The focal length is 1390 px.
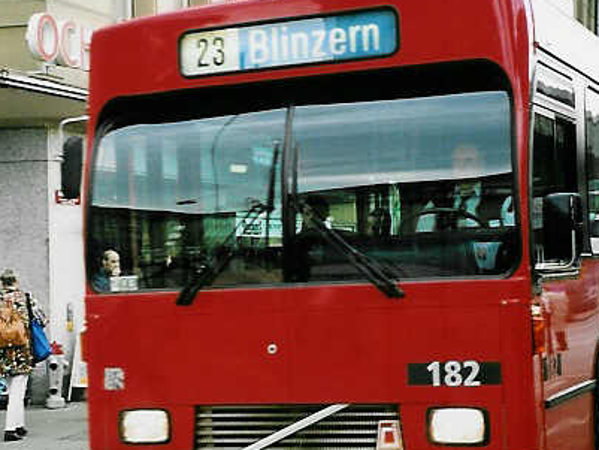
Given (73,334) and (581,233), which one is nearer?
(581,233)

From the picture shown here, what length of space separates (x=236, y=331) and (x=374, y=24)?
1.77 metres

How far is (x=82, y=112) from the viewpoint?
688 inches

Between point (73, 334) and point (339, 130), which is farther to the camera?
point (73, 334)

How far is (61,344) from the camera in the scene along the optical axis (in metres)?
17.7

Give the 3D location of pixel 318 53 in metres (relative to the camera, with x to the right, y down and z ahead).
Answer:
(0.10, -0.91, 7.45)

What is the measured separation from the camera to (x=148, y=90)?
7769mm

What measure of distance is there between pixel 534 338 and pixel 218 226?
1.74 metres

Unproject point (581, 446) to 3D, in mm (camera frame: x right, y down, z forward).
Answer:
(1618, 1273, 8090)

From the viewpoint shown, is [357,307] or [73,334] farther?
[73,334]

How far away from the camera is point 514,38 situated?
723 cm

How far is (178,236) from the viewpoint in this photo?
7531mm

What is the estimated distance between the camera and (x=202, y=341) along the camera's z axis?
294 inches

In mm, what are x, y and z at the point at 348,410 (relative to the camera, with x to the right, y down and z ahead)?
(255, 960, 7206)

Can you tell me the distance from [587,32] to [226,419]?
11.3 feet

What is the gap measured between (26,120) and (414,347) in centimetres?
1136

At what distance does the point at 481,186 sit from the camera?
7.09m

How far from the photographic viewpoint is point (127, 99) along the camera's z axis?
7.83m

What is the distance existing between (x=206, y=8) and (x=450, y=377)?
96.5 inches

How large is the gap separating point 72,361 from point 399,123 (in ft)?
34.6

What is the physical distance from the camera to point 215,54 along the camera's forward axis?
25.1ft
